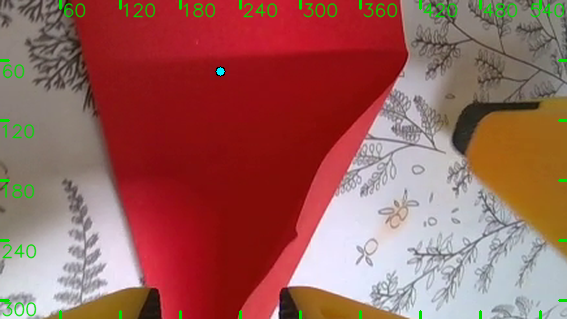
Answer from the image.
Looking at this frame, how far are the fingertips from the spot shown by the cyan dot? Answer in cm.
The spot shown by the cyan dot is 5.6 centimeters away.
